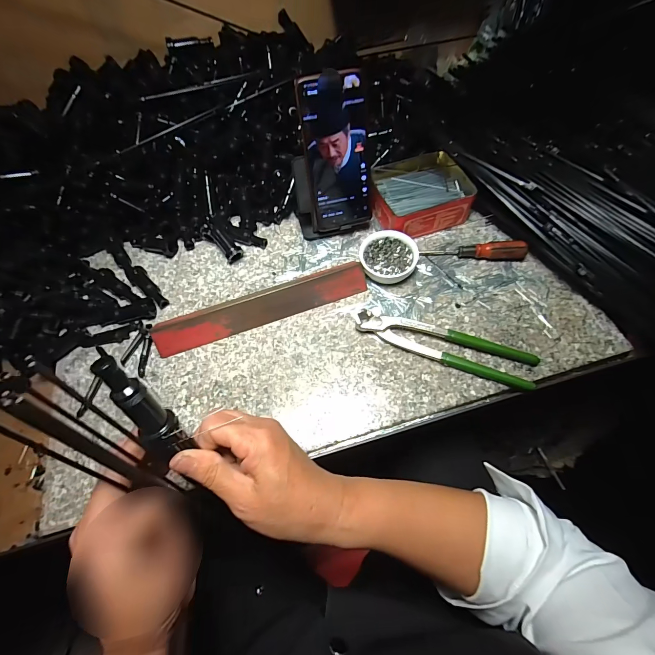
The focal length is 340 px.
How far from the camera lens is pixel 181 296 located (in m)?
0.437

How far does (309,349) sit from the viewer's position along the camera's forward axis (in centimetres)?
39.3

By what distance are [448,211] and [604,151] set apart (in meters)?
0.171

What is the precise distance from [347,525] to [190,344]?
0.878 ft

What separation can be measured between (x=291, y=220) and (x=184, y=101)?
21.9 centimetres

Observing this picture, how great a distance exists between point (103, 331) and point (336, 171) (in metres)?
0.350

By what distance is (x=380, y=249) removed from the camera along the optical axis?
441mm

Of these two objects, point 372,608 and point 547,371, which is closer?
point 372,608

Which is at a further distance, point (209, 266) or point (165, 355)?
point (209, 266)

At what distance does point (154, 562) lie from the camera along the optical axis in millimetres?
202

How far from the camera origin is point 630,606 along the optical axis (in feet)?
0.698

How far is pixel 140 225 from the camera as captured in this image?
0.484 meters

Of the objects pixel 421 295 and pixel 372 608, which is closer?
pixel 372 608

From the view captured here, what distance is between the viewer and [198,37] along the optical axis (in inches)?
19.74

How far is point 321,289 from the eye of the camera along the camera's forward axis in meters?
0.413

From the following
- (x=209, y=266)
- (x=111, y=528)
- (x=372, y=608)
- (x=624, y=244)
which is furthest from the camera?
(x=209, y=266)

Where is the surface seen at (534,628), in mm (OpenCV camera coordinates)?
(145, 212, 236)

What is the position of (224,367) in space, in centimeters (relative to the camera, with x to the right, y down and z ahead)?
(-11.8, 4.6, 38.6)

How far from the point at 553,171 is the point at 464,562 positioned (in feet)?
1.398

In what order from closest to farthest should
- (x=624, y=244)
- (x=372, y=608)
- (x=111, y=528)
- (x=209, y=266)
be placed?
1. (x=111, y=528)
2. (x=372, y=608)
3. (x=624, y=244)
4. (x=209, y=266)

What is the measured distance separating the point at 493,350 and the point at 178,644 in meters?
0.372

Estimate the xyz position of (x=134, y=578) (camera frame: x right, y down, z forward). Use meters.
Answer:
(-0.111, 0.145, 0.194)

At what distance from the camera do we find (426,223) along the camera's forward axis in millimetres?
451
